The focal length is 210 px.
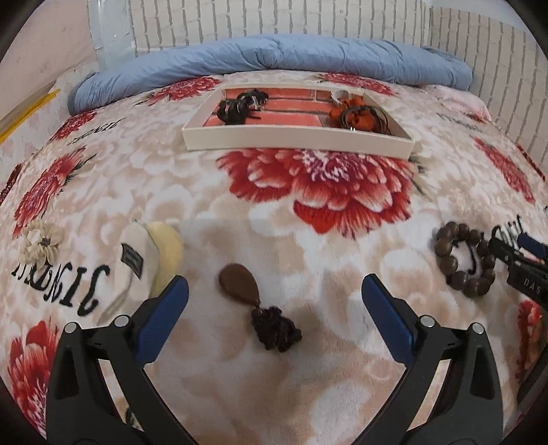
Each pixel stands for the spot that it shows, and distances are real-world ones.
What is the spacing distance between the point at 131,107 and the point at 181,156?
484mm

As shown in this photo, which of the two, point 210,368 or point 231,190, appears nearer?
point 210,368

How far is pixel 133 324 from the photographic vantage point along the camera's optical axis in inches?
2.42

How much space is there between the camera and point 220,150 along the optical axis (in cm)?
26.7

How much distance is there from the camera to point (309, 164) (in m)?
0.243

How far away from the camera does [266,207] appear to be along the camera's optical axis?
20.2 cm

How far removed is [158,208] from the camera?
202 mm

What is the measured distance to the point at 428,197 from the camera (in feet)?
0.709

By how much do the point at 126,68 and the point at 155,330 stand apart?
1009 mm

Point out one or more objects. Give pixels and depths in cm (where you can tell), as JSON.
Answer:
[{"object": "dark tassel", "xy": [255, 301], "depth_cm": 13.8}, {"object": "brick-pattern wall", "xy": [274, 17]}, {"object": "white jewelry tray", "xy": [298, 140], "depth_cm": 25.7}, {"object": "rolled blue quilt", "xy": [274, 58], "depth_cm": 60.8}]

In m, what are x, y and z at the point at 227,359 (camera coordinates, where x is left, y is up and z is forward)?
(0.031, -0.093, 0.114)

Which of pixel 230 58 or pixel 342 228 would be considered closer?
pixel 342 228

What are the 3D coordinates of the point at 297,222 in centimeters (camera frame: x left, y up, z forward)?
(-2.1, -0.4, 19.0)

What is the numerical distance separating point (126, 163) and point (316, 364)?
337 millimetres

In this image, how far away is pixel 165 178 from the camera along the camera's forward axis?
232 mm

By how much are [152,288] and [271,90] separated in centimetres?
44.4

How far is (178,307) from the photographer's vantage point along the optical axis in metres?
0.093
